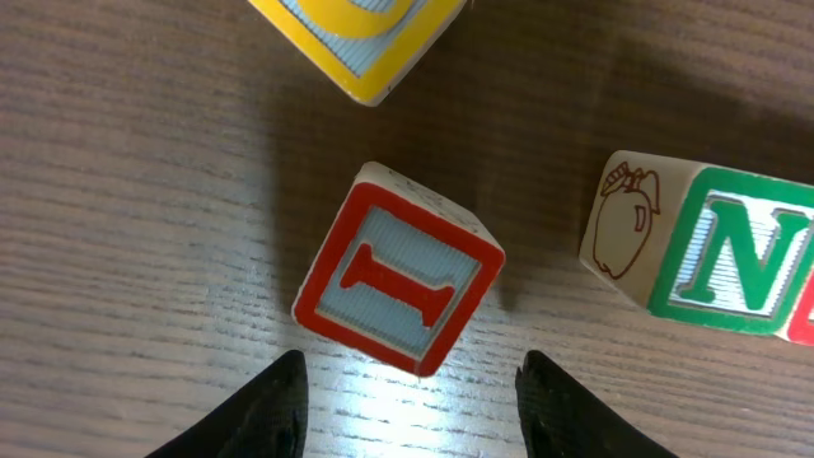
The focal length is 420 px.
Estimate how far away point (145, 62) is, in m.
0.091
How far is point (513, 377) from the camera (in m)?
0.117
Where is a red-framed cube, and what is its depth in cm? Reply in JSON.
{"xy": [408, 262], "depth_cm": 7.4}
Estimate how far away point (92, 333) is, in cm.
10.7
